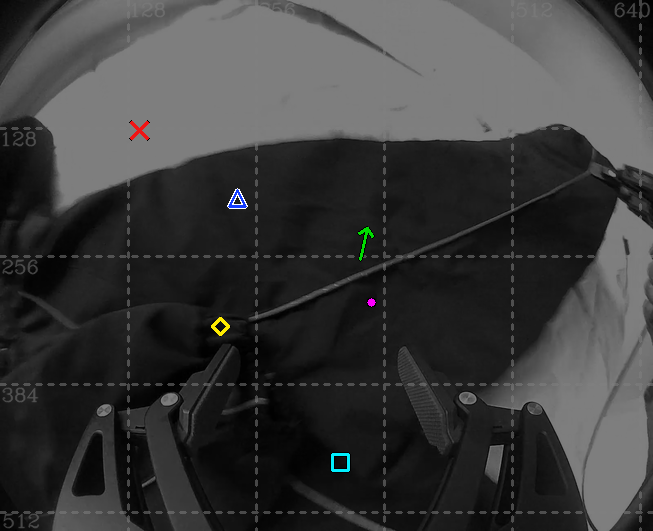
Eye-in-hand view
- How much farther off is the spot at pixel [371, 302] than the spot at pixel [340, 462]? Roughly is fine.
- 0.04 metres.
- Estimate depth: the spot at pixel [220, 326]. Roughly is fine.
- 0.12 metres.
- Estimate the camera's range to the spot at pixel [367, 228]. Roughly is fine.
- 0.17 metres.
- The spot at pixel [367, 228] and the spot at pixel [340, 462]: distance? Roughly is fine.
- 0.15 metres.
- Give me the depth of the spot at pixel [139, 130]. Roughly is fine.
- 0.17 metres.
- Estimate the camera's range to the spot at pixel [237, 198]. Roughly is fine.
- 0.16 metres.
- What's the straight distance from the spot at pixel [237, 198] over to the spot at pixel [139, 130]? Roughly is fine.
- 0.15 metres.
